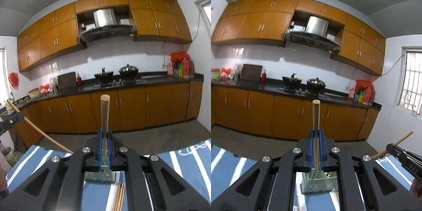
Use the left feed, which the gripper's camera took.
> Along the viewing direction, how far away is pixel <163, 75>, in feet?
Roughly 5.4 feet.
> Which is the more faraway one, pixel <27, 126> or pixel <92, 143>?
My answer is pixel <27, 126>.
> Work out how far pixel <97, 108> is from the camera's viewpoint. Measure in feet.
Pixel <97, 108> sits about 4.8 feet away.
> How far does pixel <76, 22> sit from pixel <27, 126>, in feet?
It comes to 6.4 feet.
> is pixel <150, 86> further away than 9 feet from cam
no
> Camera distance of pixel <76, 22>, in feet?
It's 3.8 feet away.
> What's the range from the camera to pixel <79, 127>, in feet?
Around 5.4 feet.
